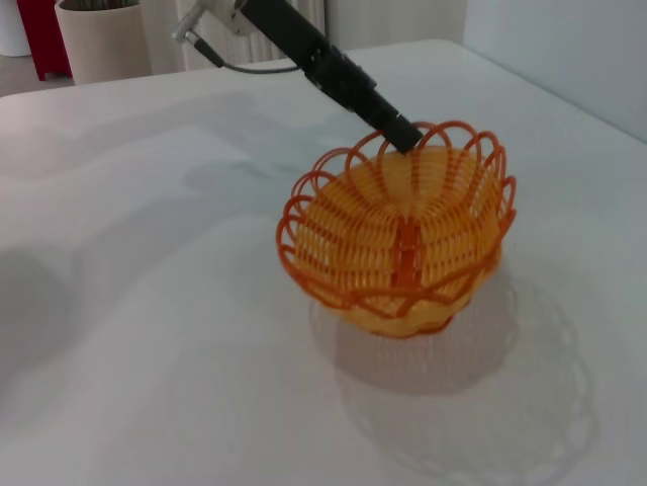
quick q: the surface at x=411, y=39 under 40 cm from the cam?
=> No
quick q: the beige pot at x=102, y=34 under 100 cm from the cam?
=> No
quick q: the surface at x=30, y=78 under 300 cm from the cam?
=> Yes
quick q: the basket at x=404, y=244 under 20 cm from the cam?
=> No
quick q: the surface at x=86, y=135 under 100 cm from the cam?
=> Yes
